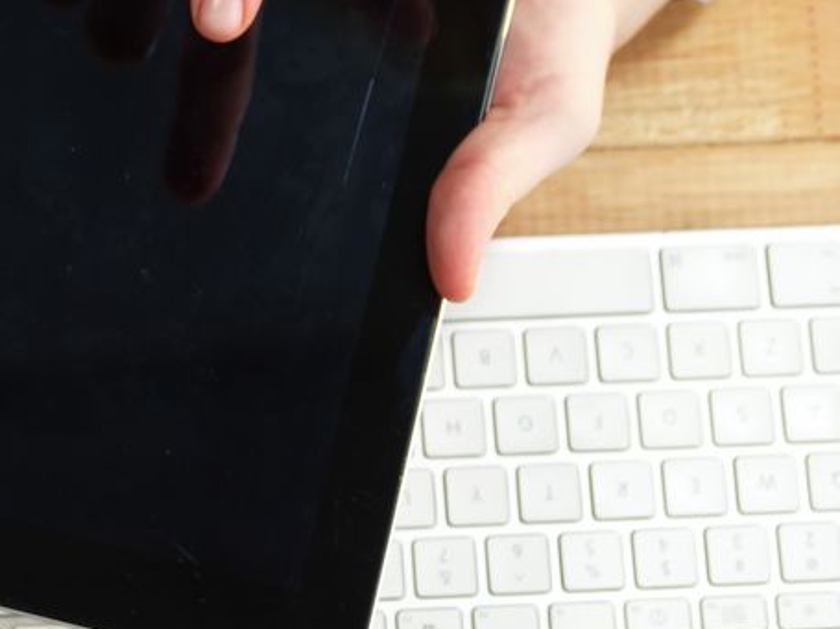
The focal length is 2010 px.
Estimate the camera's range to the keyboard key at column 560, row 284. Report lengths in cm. 53.3 centimetres
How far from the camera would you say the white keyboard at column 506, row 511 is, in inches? 20.7 inches
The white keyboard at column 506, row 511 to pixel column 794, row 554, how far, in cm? 7.6 centimetres
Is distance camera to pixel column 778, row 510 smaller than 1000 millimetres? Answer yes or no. yes
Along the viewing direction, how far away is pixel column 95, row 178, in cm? 46.7 centimetres
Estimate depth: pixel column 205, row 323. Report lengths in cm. 46.3 centimetres
